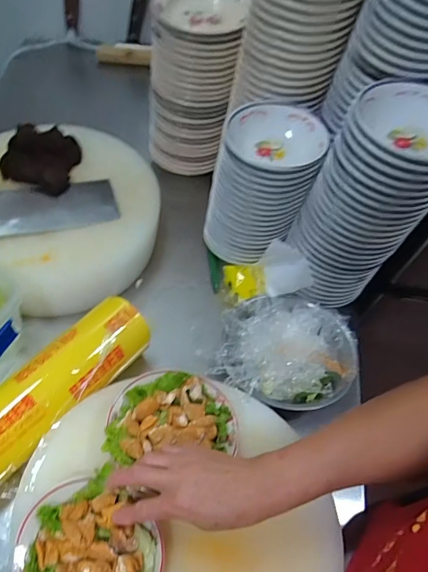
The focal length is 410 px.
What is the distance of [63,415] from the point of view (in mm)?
454

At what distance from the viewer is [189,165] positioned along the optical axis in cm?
80.5

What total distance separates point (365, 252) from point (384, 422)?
28.3 centimetres

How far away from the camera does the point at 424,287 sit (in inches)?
26.74

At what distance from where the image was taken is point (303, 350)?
58.5cm

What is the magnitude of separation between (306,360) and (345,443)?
0.706 feet

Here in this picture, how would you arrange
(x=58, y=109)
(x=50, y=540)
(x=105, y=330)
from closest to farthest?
1. (x=50, y=540)
2. (x=105, y=330)
3. (x=58, y=109)

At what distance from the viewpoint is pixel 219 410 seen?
1.551ft

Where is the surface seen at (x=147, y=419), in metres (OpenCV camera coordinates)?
(-0.079, 0.157, 0.452)

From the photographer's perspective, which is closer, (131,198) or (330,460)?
(330,460)

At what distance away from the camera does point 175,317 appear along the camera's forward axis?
0.653m

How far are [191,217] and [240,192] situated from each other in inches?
8.89

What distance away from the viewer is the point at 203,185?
2.758 ft

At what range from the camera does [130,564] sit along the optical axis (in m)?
0.338

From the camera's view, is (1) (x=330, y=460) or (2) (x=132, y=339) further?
(2) (x=132, y=339)

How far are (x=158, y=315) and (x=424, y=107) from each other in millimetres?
388

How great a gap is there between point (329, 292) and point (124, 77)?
0.695m

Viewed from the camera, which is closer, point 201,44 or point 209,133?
point 201,44

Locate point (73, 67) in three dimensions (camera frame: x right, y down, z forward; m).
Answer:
(-0.335, -0.470, 1.021)

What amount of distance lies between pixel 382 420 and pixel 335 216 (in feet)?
0.908

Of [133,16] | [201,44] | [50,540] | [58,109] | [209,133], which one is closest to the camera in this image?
[50,540]

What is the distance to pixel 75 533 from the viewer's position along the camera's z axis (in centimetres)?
34.9

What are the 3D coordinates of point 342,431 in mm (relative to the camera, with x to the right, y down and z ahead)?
(108, 133, 372)
